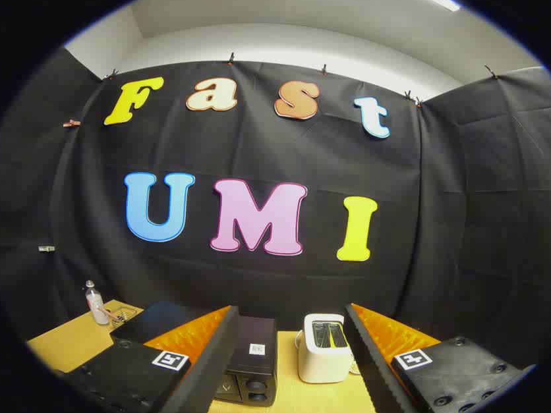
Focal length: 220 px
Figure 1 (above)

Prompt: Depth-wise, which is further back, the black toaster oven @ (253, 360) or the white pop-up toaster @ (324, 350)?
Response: The white pop-up toaster.

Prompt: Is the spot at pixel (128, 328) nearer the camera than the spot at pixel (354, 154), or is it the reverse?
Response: The spot at pixel (128, 328).

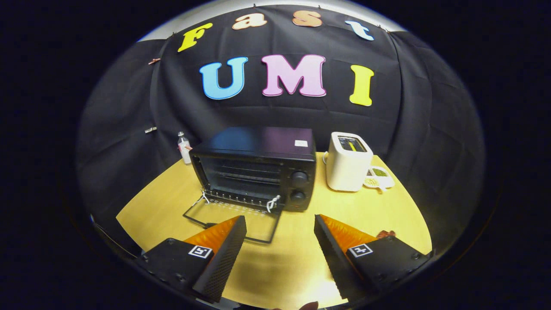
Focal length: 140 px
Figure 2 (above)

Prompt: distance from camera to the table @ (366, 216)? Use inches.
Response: About 12.7 inches.

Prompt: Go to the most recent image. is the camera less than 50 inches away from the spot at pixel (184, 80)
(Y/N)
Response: Y.

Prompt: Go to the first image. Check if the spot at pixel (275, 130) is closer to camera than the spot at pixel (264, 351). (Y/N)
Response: N.

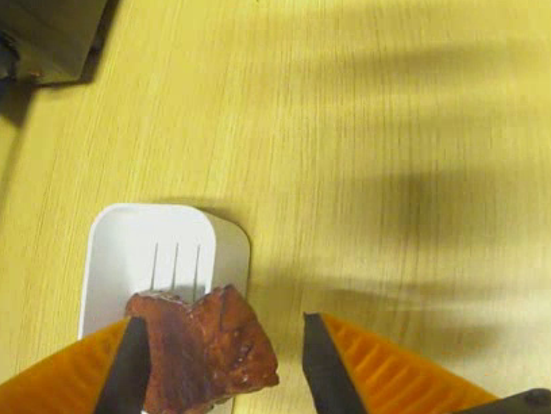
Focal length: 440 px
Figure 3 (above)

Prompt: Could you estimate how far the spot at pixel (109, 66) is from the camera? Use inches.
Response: About 12.0 inches.

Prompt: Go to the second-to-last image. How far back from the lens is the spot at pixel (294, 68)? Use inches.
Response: About 24.1 inches.

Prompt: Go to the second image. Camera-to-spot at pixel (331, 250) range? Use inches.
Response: About 3.2 inches.

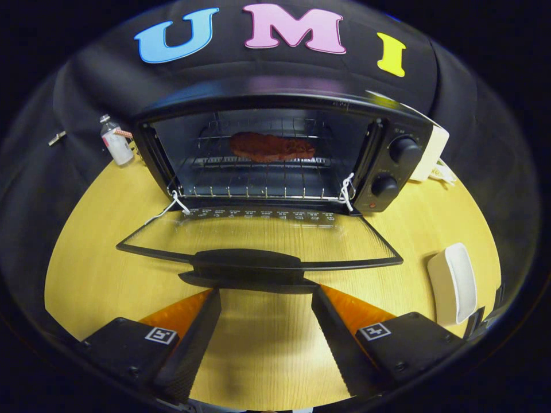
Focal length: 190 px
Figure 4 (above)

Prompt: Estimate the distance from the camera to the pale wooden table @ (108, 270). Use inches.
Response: About 8.1 inches.

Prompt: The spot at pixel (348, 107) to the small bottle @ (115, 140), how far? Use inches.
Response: About 21.7 inches.

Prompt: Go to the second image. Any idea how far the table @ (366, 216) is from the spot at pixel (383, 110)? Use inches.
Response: About 29.9 inches.

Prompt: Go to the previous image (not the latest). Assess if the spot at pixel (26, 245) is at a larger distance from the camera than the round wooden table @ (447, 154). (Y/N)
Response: Y.

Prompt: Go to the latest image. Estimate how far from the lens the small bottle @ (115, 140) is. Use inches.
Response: About 13.5 inches.

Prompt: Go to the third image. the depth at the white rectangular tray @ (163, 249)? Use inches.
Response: About 9.8 inches.

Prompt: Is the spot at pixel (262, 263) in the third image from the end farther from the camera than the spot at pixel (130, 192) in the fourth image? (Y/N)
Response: N.

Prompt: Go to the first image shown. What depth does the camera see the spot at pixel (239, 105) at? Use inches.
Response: About 33.3 inches.

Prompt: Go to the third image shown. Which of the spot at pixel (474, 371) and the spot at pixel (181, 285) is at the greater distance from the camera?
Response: The spot at pixel (181, 285).

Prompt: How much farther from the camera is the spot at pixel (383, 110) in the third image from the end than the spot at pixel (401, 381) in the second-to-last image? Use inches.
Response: 21.7 inches.

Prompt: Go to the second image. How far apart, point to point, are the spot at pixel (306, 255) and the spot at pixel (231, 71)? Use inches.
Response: About 39.7 inches.

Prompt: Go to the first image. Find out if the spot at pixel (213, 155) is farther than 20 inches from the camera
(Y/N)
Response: Y.

